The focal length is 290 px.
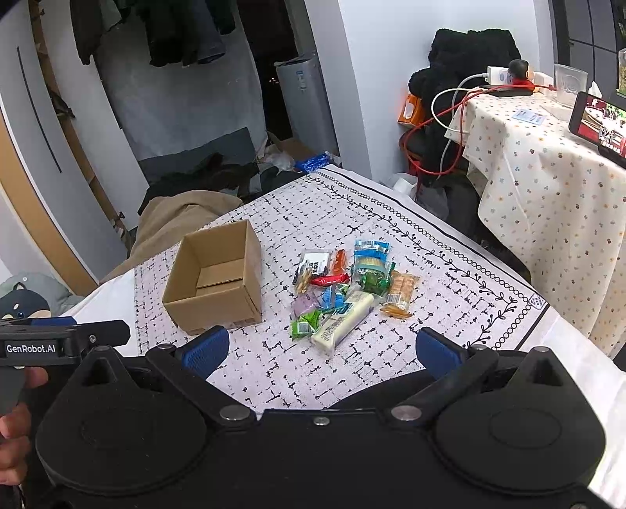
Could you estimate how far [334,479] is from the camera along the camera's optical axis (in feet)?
0.128

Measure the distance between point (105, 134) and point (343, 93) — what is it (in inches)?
61.49

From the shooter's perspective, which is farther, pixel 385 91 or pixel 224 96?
pixel 224 96

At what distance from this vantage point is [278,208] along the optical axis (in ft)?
2.451

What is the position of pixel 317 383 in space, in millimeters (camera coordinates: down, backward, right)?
(178, -384, -5)

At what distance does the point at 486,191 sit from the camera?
392mm

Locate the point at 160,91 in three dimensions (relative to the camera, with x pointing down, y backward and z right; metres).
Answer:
(-1.130, -1.539, -1.101)

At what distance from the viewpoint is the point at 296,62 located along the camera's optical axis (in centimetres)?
140.8

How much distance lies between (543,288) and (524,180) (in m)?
0.246

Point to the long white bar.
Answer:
[344, 319]

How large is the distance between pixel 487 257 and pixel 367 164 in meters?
0.802

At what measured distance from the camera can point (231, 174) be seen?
1.686m

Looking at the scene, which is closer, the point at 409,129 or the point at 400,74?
the point at 400,74

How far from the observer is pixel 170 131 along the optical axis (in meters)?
1.739

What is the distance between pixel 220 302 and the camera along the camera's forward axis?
0.438 m

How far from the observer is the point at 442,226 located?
56.1 centimetres

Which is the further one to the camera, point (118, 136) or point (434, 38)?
point (118, 136)

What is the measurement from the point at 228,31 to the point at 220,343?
1540 mm
